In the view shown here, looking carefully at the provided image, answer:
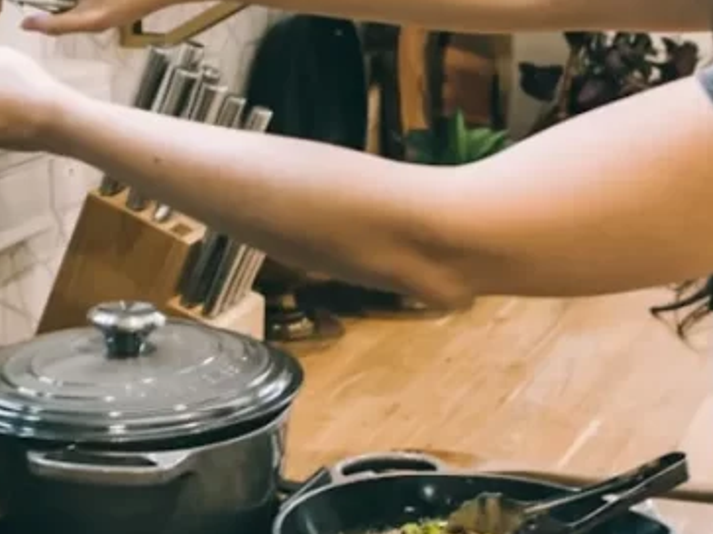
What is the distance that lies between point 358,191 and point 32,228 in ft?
2.56

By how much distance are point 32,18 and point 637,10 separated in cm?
43

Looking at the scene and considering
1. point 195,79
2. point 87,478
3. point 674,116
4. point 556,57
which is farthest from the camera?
point 556,57

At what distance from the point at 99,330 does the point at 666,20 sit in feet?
1.51

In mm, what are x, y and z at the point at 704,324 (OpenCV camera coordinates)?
(410, 67, 2361)

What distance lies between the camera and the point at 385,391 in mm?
1960

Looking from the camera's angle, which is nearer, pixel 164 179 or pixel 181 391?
pixel 164 179

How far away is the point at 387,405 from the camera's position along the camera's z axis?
1.91 meters

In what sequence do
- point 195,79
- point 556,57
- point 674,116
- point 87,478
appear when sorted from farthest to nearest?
point 556,57, point 195,79, point 87,478, point 674,116

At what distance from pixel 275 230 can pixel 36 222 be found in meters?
0.75

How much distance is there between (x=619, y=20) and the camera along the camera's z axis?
1.40m

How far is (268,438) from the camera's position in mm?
1328

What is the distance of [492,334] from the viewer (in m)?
2.21

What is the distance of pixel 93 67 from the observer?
5.71 ft

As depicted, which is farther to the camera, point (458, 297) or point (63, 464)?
point (63, 464)

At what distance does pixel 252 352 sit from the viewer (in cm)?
139

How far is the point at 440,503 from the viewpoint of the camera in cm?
146

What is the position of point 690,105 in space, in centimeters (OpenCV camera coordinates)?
(16, -8, 94)

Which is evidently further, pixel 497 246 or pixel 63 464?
pixel 63 464

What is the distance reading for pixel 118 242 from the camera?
1661mm

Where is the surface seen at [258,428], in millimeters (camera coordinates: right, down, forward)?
(-67, 110, 1313)

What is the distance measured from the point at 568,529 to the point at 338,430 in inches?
18.9

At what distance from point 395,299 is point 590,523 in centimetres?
94
